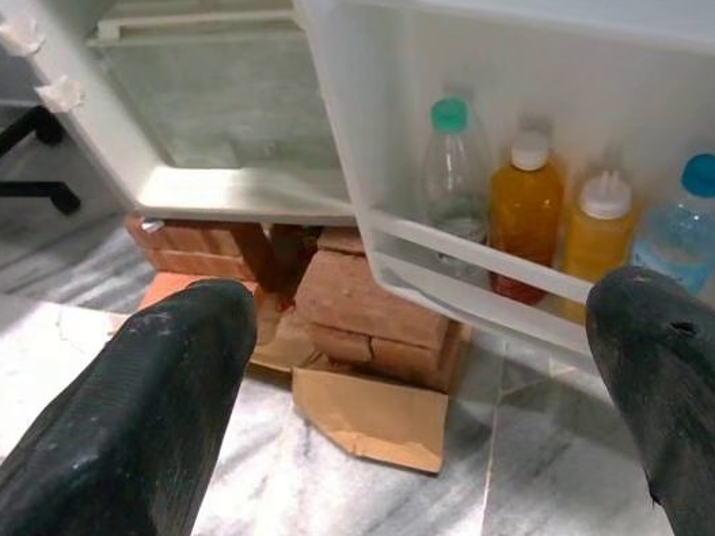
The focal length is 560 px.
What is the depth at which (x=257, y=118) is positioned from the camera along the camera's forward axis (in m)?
0.782

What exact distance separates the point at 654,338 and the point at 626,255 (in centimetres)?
41.4

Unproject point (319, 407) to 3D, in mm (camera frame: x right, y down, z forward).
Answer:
(-54, 204, 807)

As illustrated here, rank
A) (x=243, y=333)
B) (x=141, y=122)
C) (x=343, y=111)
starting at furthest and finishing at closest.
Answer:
(x=141, y=122) → (x=343, y=111) → (x=243, y=333)

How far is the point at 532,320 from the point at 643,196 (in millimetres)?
141

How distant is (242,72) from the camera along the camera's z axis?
0.719 meters

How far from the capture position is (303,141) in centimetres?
79.7

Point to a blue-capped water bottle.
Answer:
[676,230]

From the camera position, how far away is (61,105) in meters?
0.712

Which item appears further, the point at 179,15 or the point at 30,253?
the point at 30,253

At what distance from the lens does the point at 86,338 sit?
1032mm

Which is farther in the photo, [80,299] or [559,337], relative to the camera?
[80,299]

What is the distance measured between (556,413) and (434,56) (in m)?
0.555

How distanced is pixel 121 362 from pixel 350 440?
0.757m

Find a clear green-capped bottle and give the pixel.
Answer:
(455, 174)

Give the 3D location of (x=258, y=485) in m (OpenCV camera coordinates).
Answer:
(-0.143, 0.315, 0.804)

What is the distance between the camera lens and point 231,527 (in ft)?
2.545

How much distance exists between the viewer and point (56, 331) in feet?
3.460

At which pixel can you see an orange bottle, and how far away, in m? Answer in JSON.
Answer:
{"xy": [524, 215], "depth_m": 0.455}

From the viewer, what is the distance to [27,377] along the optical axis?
1002 millimetres
